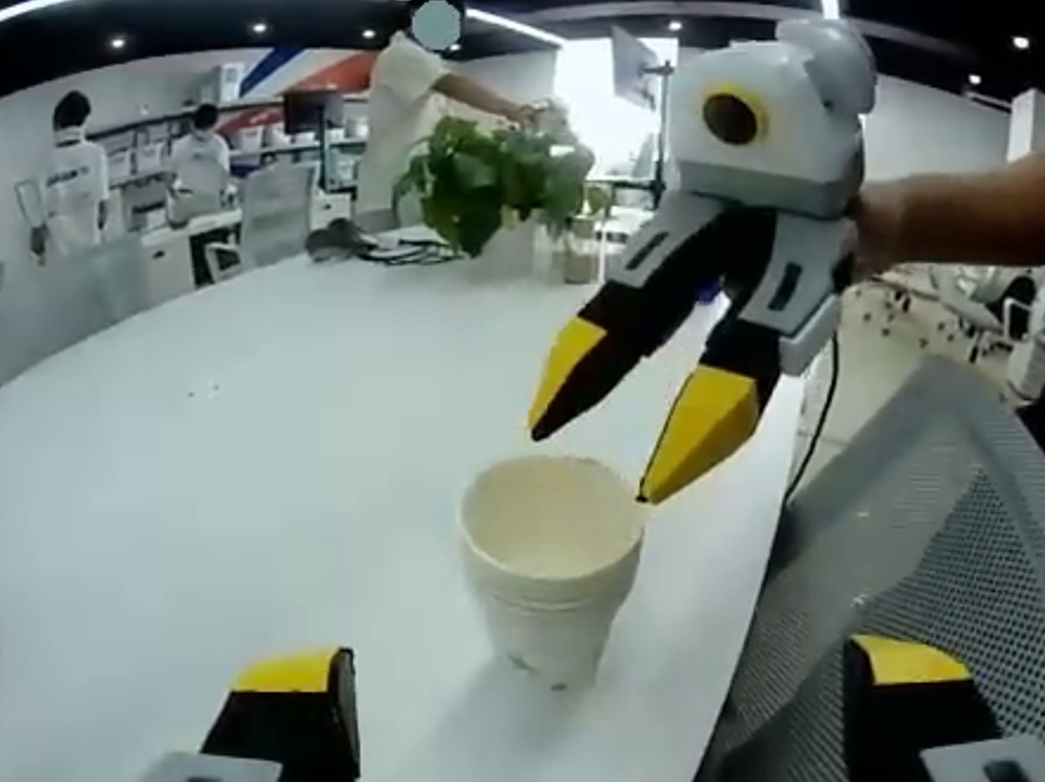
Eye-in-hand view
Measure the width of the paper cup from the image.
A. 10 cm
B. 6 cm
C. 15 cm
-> B.
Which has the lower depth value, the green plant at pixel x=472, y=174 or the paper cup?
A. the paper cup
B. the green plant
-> A.
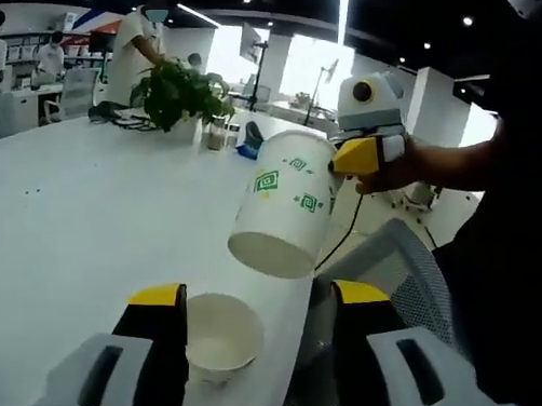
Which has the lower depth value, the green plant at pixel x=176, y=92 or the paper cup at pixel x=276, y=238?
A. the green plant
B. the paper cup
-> B.
